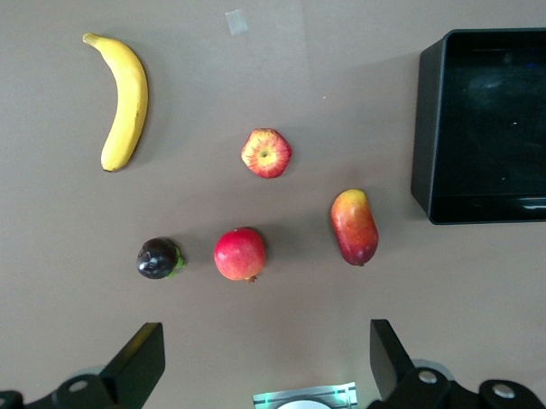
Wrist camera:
Operator: Which piece, left or right, would the banana land in if the picture were sliced top to bottom at a point between the banana and the apple?
Robot: left
Operator: Horizontally speaking, is the apple between the banana and the right edge of the image?
Robot: yes
Operator: Should a person facing the camera turn left to look at the box at pixel (424, 121)?
Robot: yes
